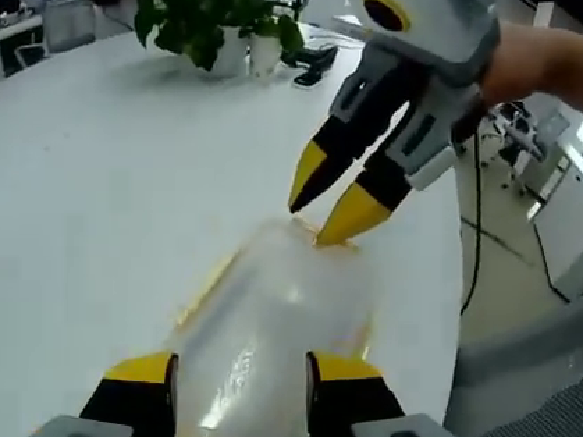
Prompt: Point (415,244) and the white worktop at (28,213): which of them is farther from the lens?
Response: Point (415,244) lies farther out.

Prompt: How much distance separates the camera from point (112,109) (m)?
Response: Maybe 0.428 m.

Prompt: Depth estimate for point (139,56), please. Use m.
Response: That's 0.650 m.

Prompt: What's the camera depth reading for point (148,63) (m)?
Response: The camera is 0.615 m from point (148,63).

Prompt: Given point (246,117) and point (252,344), return the one farther from the camera.
Response: Point (246,117), it's more distant.

Prompt: Can you estimate how far the white worktop at (28,213) is from point (252,344) (m)?
Response: Roughly 0.297 m in a straight line.

